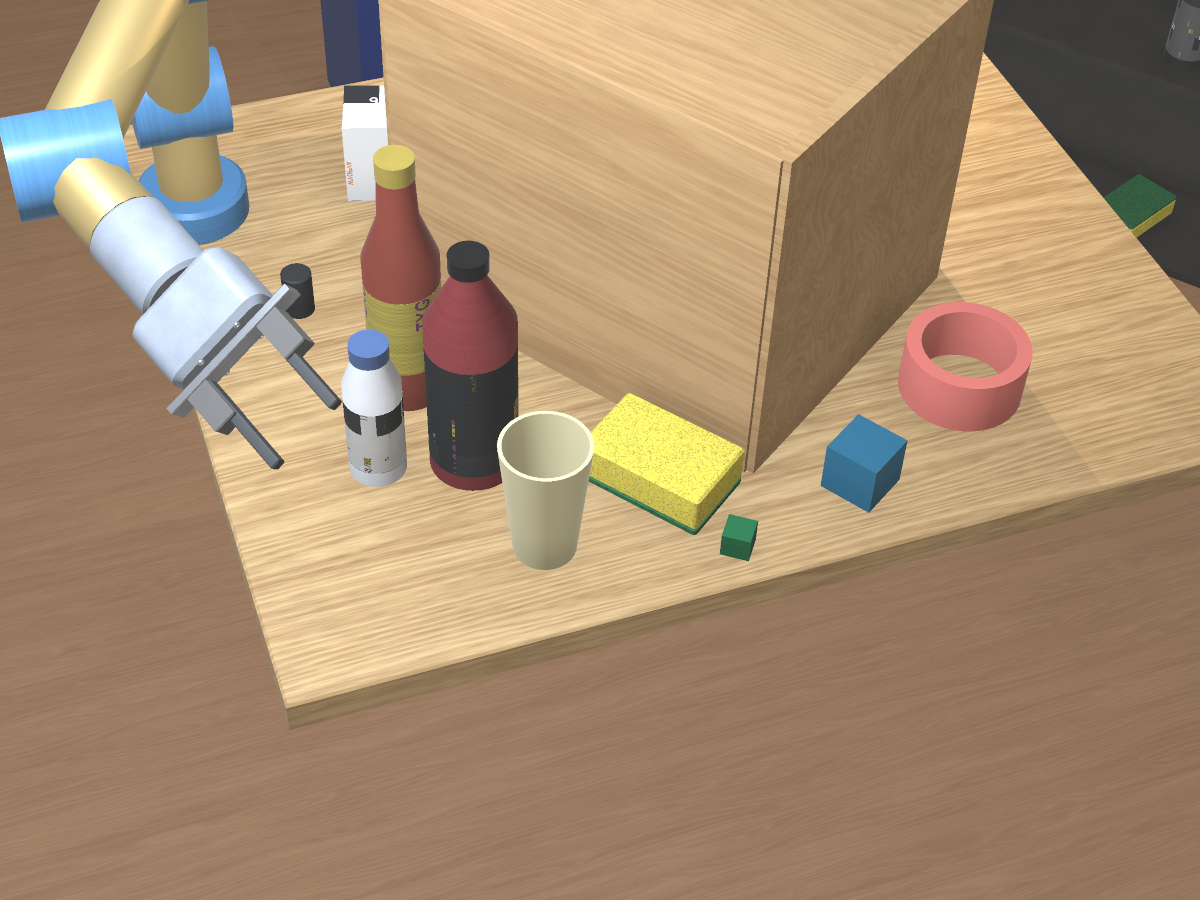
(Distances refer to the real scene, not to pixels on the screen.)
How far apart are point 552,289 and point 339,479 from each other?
22.2 centimetres

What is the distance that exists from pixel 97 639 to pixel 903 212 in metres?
1.317

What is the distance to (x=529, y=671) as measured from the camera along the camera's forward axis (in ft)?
7.909

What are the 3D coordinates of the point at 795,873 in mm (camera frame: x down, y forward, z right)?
(484, 2225, 223)

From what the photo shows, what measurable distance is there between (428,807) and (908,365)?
38.44 inches

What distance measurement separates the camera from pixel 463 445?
57.45 inches

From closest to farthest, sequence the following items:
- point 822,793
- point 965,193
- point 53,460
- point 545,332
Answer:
1. point 545,332
2. point 965,193
3. point 822,793
4. point 53,460

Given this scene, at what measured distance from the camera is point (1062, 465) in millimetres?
1531

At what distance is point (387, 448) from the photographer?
1.468 metres

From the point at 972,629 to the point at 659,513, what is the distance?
3.607 ft

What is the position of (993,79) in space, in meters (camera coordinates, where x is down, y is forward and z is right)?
(-0.357, 1.878, 0.379)

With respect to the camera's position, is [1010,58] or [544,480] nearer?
[544,480]

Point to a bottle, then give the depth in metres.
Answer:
[373,411], 1.436 metres

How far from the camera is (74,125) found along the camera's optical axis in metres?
1.311

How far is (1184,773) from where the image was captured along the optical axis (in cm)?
233.3

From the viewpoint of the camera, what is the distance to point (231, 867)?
7.254ft

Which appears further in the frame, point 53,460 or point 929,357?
point 53,460

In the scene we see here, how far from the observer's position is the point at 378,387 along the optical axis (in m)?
1.425
